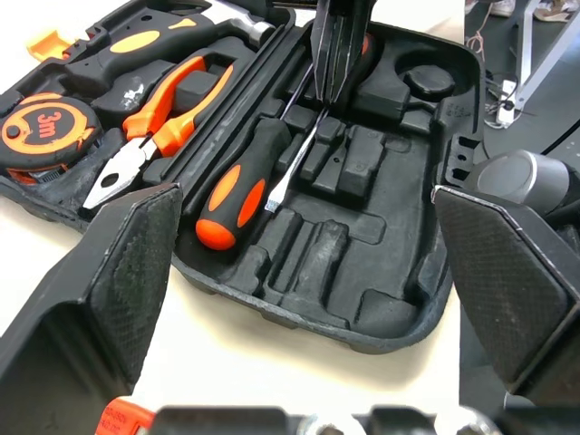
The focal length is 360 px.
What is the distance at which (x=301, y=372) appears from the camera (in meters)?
0.18

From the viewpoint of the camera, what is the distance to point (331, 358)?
18.3cm

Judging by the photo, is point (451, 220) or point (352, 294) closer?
point (451, 220)

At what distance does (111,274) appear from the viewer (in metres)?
0.06

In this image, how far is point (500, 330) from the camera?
71mm

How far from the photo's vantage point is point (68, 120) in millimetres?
214

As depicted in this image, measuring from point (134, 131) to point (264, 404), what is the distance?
0.17m

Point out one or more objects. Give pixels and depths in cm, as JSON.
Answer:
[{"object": "flat screwdriver", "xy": [283, 186], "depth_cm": 21.3}]

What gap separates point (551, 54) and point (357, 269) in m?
1.35

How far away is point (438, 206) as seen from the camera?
9.9 centimetres

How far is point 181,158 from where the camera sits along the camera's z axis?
0.654ft

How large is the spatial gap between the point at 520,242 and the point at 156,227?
0.07m

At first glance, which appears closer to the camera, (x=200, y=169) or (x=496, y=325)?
(x=496, y=325)

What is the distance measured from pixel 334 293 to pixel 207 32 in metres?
0.22

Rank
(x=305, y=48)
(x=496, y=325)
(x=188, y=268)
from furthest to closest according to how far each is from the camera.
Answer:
1. (x=305, y=48)
2. (x=188, y=268)
3. (x=496, y=325)

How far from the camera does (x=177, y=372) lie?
18.0 cm

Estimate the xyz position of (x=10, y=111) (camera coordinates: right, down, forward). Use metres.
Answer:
(-0.174, -0.065, 0.218)

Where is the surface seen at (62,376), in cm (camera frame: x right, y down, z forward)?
(-3.7, 2.6, 5.7)
